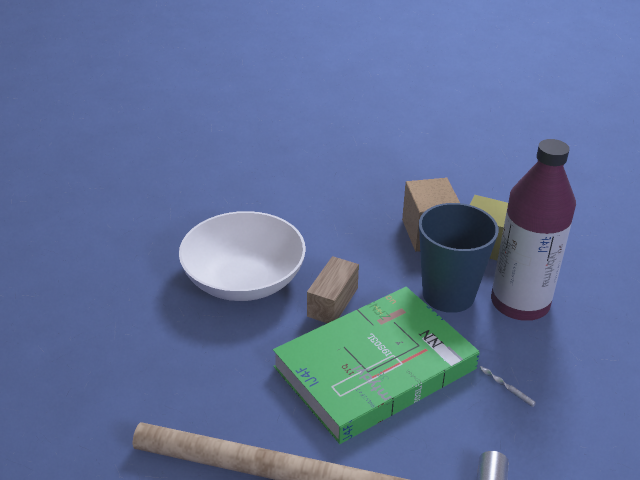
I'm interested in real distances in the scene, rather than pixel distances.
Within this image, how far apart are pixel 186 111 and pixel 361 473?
0.72 metres

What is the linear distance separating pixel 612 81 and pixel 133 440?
991 mm

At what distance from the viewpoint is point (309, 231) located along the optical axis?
1.05 metres

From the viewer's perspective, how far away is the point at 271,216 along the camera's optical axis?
100.3 centimetres

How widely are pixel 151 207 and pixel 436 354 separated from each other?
44.1 centimetres

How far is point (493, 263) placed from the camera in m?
1.01

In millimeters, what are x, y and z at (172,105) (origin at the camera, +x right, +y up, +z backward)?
(-228, 208, -1295)

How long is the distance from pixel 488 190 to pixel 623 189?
0.18 meters

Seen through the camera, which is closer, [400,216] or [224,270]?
[224,270]

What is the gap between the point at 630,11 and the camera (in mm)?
1595

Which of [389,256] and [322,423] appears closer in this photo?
[322,423]

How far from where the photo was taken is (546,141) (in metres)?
0.84

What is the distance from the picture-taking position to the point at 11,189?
1.12 m

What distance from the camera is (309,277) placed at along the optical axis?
983 millimetres

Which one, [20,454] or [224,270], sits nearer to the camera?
[20,454]

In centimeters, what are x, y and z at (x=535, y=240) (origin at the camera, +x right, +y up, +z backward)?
(22.1, -0.1, -86.1)

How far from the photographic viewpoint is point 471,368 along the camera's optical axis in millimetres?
866
